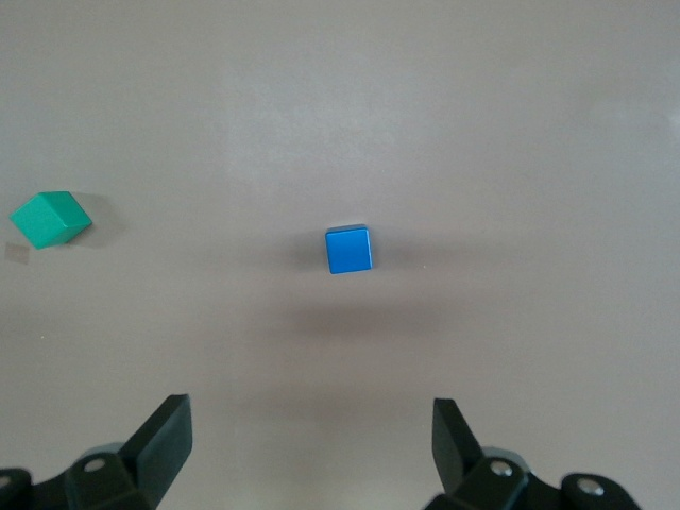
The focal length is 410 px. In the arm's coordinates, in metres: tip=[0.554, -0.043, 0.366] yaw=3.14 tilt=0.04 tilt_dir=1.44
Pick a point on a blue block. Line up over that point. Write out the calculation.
Blue block: at (350, 251)
Where the gripper would land: (332, 263)
Gap right in the picture ≈ 0.021 m
Gap up in the picture ≈ 0.015 m
Picture right, in the arm's axes = (cos(yaw), sin(yaw)) = (cos(3.14), sin(3.14)) = (-1.000, 0.002)
Picture up, in the arm's axes = (-sin(yaw), cos(yaw)) = (-0.002, -1.000)
Move = gap right × picture right + gap up × picture up = 0.021 × (-1.000, 0.002) + 0.015 × (-0.002, -1.000) = (-0.021, -0.015) m
Target = tip + move = (0.554, -0.043) + (-0.021, -0.015) = (0.533, -0.058) m
Distance to move = √((-0.021)² + (-0.015)²) = 0.026 m
Lined up already (within 0.02 m)? 0.026 ≥ 0.02, so no
